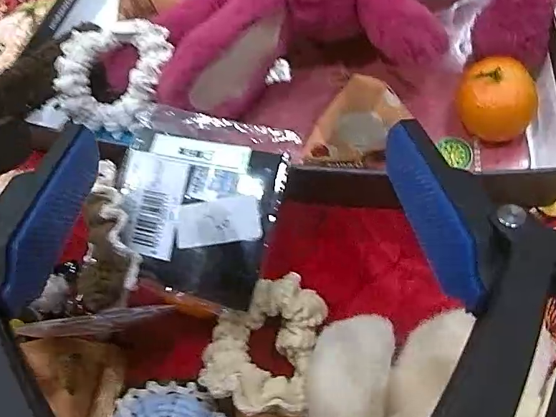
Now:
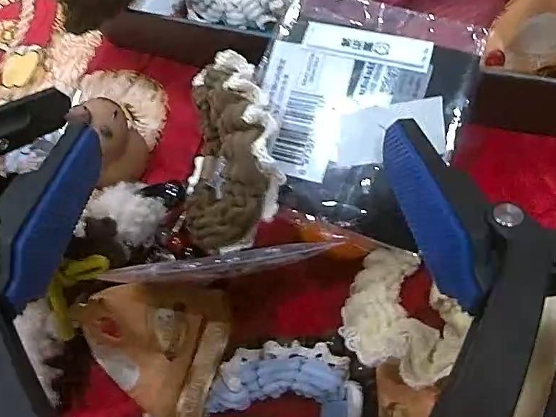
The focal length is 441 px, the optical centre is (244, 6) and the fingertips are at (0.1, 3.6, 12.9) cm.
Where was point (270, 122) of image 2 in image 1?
[123, 217]
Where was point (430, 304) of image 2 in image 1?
[276, 350]
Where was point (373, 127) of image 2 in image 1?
[204, 218]
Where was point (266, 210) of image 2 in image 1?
[130, 282]
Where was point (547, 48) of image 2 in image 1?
[366, 139]
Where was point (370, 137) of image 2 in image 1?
[204, 225]
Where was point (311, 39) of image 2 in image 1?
[156, 148]
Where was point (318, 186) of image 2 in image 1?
[168, 264]
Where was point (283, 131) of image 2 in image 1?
[139, 221]
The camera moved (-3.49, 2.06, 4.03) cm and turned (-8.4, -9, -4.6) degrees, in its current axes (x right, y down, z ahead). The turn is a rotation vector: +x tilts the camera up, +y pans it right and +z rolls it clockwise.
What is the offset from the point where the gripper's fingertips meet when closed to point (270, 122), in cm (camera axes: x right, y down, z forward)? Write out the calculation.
In image 1: (123, 217)
Lens distortion: too large to triangulate
Depth ≈ 12.8 cm
Right of the camera = (x - centre x) · depth / focal length = (270 - 244) · 12.8 / 441 = 0.8 cm
Down from the camera = (y - centre y) · depth / focal length = (122 - 6) · 12.8 / 441 = 3.4 cm
Offset = (right, down, depth) - fingertips = (0.8, 3.4, 12.8) - (0.1, 3.6, 12.9) = (0.7, -0.2, -0.1) cm
Between the fingers? yes
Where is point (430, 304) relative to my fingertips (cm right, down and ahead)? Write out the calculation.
In image 1: (276, 350)
Lens distortion: too large to triangulate
Depth ≈ 10.9 cm
Right of the camera ≈ 6.0 cm
Down from the camera ≈ 9.6 cm
Offset = (right, down, depth) - fingertips = (6.0, 9.6, 10.9) - (0.1, 3.6, 12.9) = (5.9, 6.0, -2.0) cm
Between the fingers? no
